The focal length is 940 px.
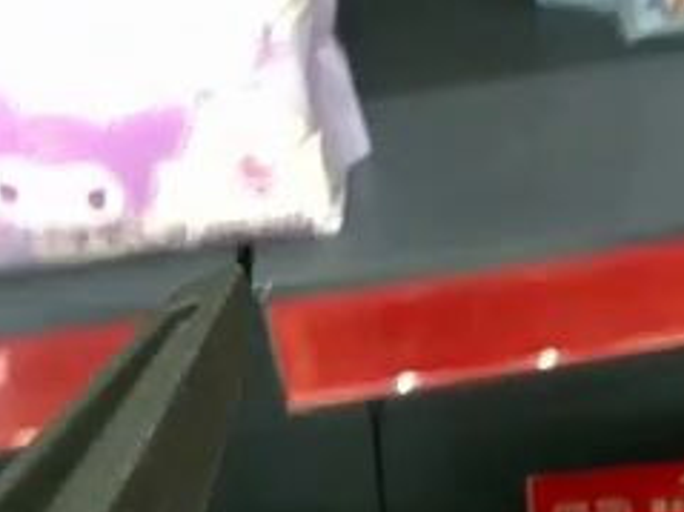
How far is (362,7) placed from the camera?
1.711ft

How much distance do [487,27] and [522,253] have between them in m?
0.182

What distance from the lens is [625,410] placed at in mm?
798

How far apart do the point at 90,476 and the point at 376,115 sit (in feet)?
1.149

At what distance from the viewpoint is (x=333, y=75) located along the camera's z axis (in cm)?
37.9

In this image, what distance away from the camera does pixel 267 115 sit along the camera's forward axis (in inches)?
13.18

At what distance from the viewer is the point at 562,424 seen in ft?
2.636

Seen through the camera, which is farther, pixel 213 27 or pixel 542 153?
pixel 542 153

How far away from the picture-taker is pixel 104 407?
0.106 metres

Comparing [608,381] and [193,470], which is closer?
[193,470]

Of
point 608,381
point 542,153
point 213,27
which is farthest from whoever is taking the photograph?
point 608,381

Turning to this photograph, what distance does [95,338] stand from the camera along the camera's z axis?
1.192 ft

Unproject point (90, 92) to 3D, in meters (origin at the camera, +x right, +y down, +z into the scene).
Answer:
(-0.079, -0.052, 0.331)

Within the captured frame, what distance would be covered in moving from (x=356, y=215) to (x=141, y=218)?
0.078 meters

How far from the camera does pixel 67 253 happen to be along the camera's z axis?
37.6cm

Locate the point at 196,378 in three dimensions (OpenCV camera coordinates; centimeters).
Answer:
(-1.7, 1.5, 11.6)

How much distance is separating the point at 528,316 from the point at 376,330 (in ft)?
0.185

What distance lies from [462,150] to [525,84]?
57mm

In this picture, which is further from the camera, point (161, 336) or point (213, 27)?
point (213, 27)

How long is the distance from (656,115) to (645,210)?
7.0cm

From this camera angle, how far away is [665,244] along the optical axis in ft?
1.097

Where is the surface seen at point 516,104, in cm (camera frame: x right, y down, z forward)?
(7.8, -6.8, 42.0)

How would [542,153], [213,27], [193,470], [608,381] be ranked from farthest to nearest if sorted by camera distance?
[608,381]
[542,153]
[213,27]
[193,470]
